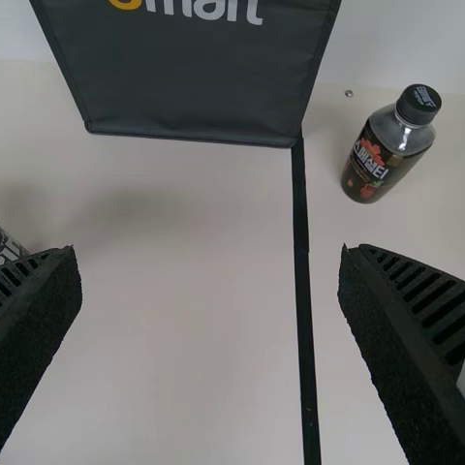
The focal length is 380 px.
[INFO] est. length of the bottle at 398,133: 16.4 cm
